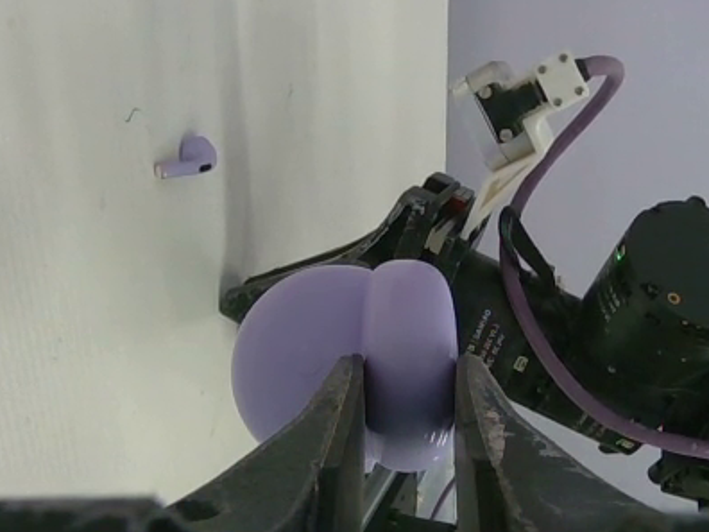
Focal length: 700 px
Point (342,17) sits 462 mm from the camera.
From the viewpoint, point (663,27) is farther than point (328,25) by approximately 246 mm.
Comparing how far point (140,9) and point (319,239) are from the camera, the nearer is point (140,9).
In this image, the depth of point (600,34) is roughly 712 mm.
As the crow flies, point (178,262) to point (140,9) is 105 mm.
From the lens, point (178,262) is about 319 mm away.
